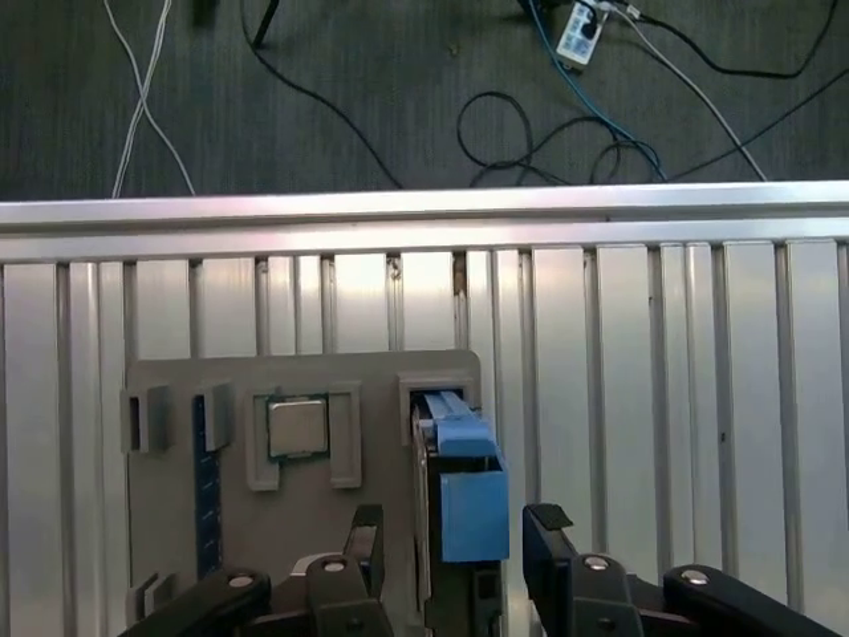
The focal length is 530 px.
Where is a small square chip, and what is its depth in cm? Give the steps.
Location: (297, 427)
Edge pixels: (297, 397), (297, 457)
Size in pixels = 457 - 397 = 60 px
Physical size ≈ 3.4 cm
Depth = focal length × physical size / size in pixels = 530 × 3.4 / 60 = 30.0 cm
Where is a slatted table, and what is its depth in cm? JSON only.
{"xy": [690, 398], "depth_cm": 32.3}
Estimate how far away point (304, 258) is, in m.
0.32
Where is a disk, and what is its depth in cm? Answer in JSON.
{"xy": [466, 499], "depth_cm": 15.8}
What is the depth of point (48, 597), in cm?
31.1
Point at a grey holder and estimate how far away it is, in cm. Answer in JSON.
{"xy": [380, 378], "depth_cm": 30.8}
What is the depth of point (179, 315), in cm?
31.6
